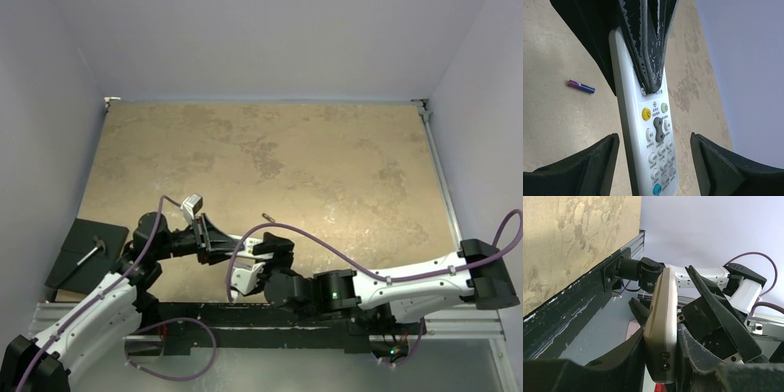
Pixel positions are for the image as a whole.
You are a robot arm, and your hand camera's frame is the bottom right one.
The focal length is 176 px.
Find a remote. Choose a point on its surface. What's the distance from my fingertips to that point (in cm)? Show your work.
Where the fingertips would meet: at (663, 324), depth ≈ 14.8 cm
Remote: at (662, 318), depth ≈ 10.7 cm
Forward = object depth - fingertip depth = 10.7 - 14.8 = -4.1 cm
Right of the fingertips ≈ 0.2 cm
Down from the fingertips ≈ -1.0 cm
Distance = sqrt(forward^2 + right^2 + down^2) = sqrt((-4.1)^2 + 0.2^2 + (-1.0)^2) = 4.2 cm
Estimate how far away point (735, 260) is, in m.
0.760
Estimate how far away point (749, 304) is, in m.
0.404
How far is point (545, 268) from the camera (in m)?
0.254
